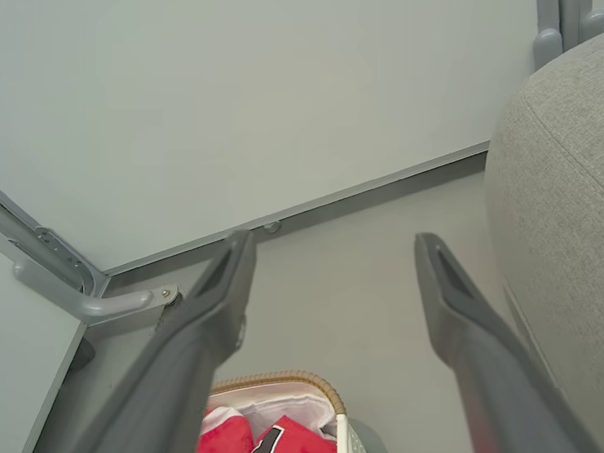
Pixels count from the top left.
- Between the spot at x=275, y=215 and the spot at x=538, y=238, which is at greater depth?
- the spot at x=275, y=215
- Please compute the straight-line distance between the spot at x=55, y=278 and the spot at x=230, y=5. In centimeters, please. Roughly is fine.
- roughly 58 cm
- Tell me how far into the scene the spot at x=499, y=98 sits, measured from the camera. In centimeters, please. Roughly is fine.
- roughly 62 cm
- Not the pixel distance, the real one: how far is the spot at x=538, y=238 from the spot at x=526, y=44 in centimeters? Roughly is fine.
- roughly 42 cm
